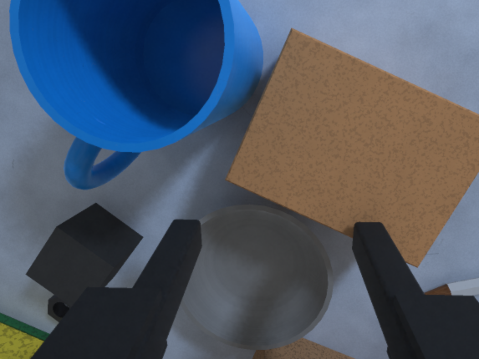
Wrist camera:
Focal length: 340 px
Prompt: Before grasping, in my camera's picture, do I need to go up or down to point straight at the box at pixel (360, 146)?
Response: up

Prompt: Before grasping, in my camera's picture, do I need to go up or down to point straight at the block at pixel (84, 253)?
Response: down

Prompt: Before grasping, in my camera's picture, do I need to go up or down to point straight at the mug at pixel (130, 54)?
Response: up

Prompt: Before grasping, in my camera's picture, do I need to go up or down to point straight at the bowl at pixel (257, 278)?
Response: down

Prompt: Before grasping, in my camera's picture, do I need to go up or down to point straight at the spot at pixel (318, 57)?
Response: up

